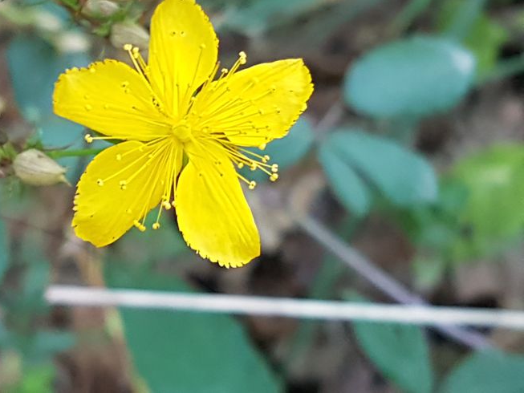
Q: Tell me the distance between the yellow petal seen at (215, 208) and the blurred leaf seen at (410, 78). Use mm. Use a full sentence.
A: The segment joining the yellow petal seen at (215, 208) and the blurred leaf seen at (410, 78) has a length of 43 millimeters.
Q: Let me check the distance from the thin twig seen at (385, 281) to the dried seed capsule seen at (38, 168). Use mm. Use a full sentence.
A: In the real scene, the thin twig seen at (385, 281) and the dried seed capsule seen at (38, 168) are separated by 60 millimeters, point to point.
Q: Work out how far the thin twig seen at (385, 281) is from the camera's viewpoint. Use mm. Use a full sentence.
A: In camera coordinates, the thin twig seen at (385, 281) has a depth of 136 millimeters.
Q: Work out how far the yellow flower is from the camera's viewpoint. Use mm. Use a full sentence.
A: Relative to the camera, the yellow flower sits at a depth of 100 millimeters.
